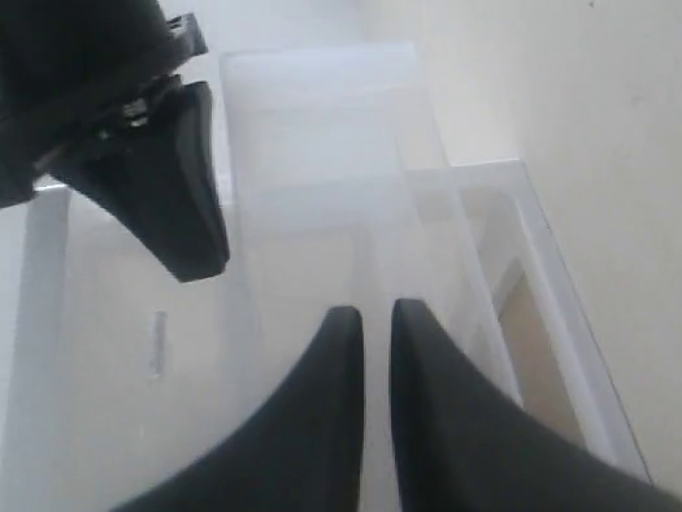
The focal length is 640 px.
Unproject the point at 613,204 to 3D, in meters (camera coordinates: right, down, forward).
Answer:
(0.105, -0.020, 0.244)

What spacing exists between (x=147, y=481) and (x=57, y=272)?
0.090 metres

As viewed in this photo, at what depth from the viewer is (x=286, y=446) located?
0.238ft

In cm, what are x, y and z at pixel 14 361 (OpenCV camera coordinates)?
(-12.1, 3.9, 24.6)

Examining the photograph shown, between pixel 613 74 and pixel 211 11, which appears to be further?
pixel 211 11

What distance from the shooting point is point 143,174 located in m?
0.224

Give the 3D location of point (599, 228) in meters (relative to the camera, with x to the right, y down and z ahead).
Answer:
(0.105, -0.011, 0.257)

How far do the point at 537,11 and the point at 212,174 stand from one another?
164 millimetres

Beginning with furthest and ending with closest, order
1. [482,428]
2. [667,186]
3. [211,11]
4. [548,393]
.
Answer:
[211,11] → [548,393] → [667,186] → [482,428]

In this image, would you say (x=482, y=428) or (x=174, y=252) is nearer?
(x=482, y=428)

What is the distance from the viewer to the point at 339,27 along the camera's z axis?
664 millimetres

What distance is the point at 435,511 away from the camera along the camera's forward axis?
0.056m

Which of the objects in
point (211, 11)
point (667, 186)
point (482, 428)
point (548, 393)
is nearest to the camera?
point (482, 428)

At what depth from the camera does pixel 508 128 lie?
335mm

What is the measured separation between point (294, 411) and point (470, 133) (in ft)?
1.114

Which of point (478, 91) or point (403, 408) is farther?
point (478, 91)

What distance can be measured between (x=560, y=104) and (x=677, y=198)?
0.085 m

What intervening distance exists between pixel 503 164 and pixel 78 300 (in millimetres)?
214

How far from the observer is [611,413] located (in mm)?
266

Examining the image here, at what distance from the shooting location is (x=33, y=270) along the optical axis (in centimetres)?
26.3

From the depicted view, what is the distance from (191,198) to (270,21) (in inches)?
18.20

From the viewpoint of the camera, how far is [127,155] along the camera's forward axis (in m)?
0.218

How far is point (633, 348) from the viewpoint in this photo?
0.805 feet
